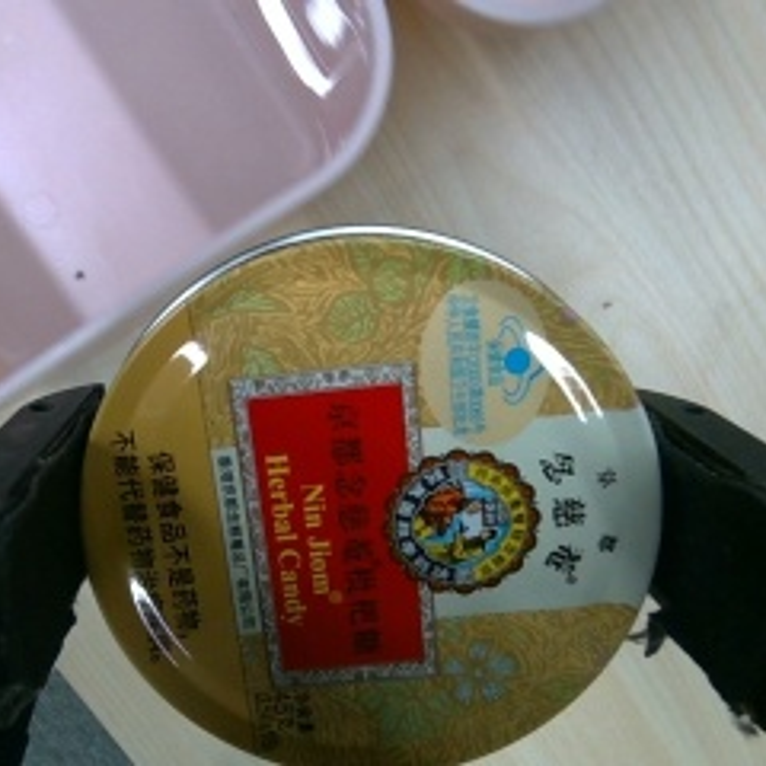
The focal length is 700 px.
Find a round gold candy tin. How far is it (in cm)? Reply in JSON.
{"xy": [371, 483], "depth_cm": 7.2}
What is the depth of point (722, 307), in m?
0.251
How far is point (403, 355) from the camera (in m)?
0.069
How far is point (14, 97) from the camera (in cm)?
24.1
